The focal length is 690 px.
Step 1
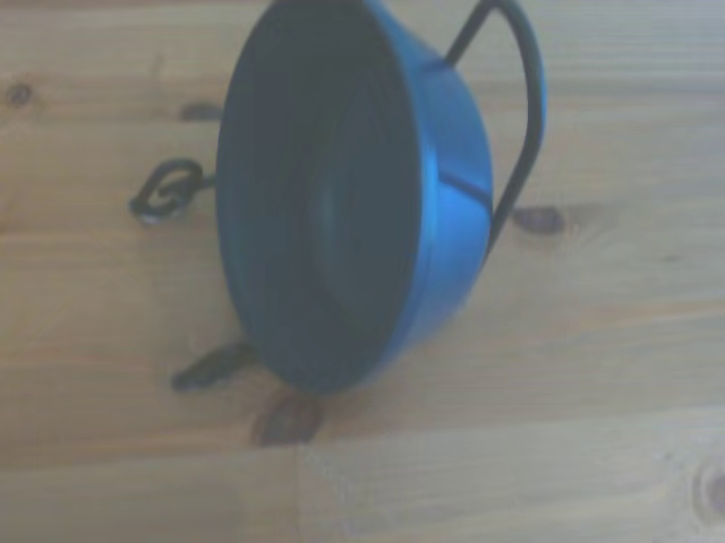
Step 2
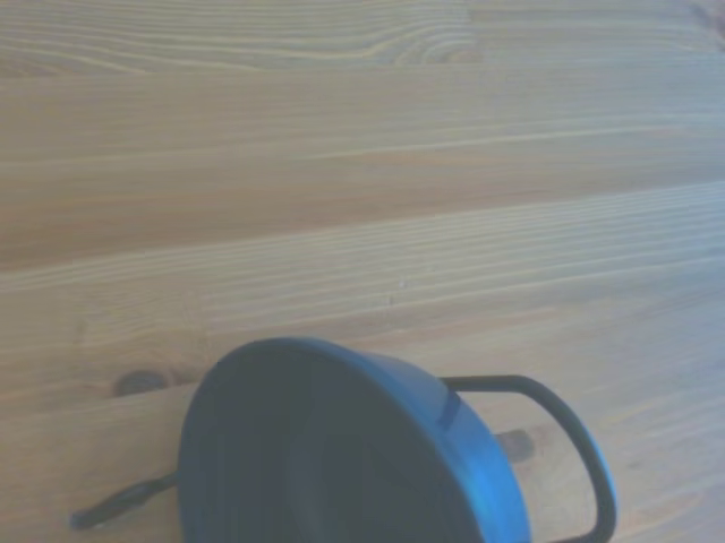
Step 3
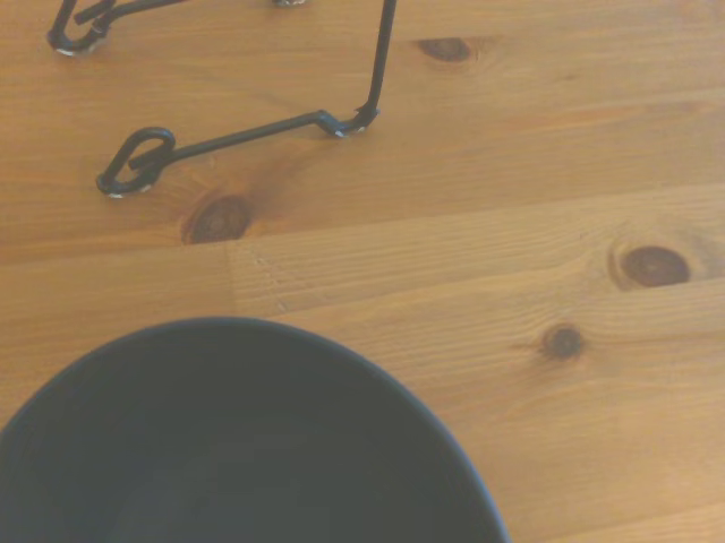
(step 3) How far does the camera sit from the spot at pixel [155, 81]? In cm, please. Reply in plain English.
Approximately 31 cm.

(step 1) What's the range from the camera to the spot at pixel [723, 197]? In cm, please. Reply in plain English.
Maybe 33 cm.

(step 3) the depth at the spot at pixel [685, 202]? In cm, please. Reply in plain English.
Roughly 33 cm.

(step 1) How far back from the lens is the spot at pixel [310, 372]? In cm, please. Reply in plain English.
The camera is 26 cm from the spot at pixel [310, 372].

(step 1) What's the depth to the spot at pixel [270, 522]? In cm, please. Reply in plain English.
Maybe 27 cm.

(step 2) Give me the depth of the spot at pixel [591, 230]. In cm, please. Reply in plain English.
The camera is 35 cm from the spot at pixel [591, 230].

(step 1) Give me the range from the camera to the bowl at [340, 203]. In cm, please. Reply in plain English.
It's about 29 cm away.

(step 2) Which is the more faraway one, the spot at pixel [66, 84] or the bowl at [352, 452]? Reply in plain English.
The spot at pixel [66, 84] is more distant.

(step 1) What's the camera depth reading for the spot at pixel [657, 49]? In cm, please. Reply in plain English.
35 cm.

